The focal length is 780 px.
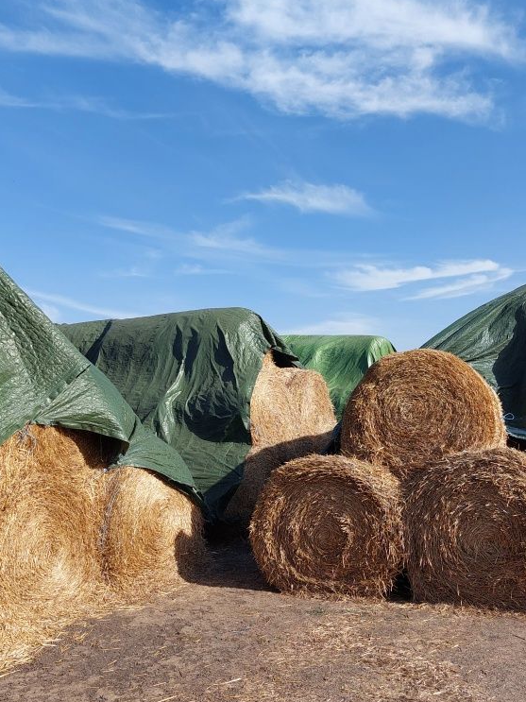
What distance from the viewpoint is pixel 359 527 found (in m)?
6.00

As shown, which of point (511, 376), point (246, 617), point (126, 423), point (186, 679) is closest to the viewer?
point (186, 679)

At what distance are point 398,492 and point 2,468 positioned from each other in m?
2.99

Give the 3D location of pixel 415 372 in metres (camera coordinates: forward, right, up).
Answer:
(6.39, 1.25, -0.18)

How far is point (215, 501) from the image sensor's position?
786 cm

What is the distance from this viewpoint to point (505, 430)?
259 inches

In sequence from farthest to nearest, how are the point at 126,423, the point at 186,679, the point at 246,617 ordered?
the point at 126,423
the point at 246,617
the point at 186,679

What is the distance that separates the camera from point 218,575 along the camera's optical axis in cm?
691

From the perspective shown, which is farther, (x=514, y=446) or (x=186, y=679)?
(x=514, y=446)

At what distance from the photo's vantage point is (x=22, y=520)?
577 centimetres

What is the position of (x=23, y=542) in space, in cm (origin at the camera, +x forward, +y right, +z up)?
(576, -179, -143)

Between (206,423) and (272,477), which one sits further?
(206,423)

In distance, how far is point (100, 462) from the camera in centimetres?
657

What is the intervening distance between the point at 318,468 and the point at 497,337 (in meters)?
3.22

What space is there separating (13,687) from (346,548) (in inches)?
107

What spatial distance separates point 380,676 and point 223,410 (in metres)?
4.46

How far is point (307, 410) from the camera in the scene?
31.0ft

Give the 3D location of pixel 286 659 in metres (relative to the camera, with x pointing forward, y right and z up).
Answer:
(4.54, 0.14, -1.85)

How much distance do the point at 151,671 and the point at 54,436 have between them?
2.22m

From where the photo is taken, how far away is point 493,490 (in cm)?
563

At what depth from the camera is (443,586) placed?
5.78 meters

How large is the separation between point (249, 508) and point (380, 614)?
9.28ft

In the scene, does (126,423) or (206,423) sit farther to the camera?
(206,423)
